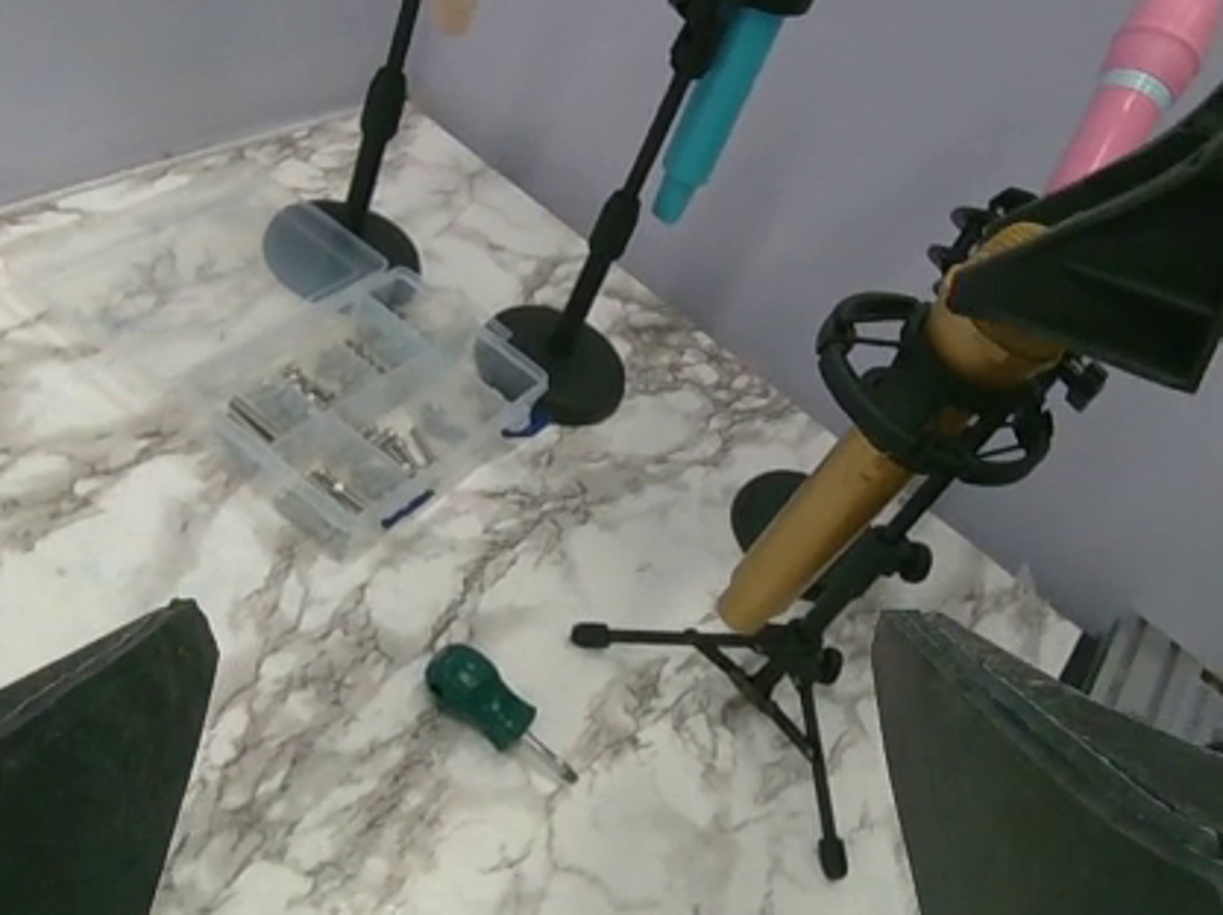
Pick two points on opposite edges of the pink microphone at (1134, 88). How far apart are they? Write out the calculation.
Real size ≈ 3.6 cm
Endpoints: (1101, 73), (1168, 104)
Apparent size = sqrt((1168 - 1101)^2 + (104 - 73)^2) = 74 px
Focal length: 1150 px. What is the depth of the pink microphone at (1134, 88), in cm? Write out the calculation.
Depth = focal length * real size / apparent size = 1150 * 3.6 / 74 = 55.9 cm
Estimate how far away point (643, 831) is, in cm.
60.0
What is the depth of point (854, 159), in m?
0.838
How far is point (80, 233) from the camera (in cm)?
73.8
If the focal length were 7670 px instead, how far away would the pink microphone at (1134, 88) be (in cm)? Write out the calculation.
Depth = focal length * real size / apparent size = 7670 * 3.6 / 74 = 373.1 cm
